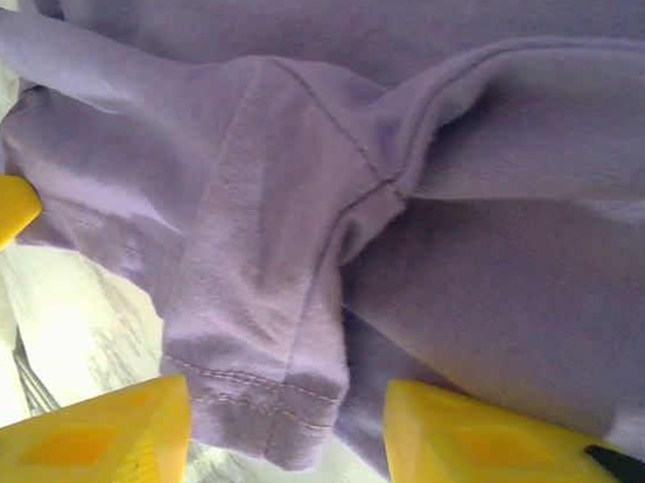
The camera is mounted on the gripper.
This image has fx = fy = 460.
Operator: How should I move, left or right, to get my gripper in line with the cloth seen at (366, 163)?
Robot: Right.
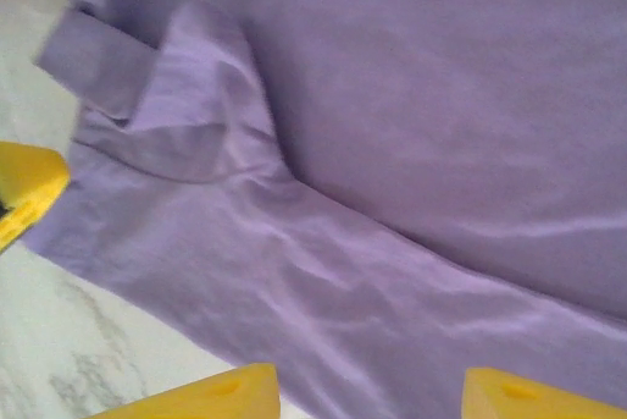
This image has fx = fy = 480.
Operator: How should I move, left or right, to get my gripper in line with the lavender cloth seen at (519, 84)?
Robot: Right.
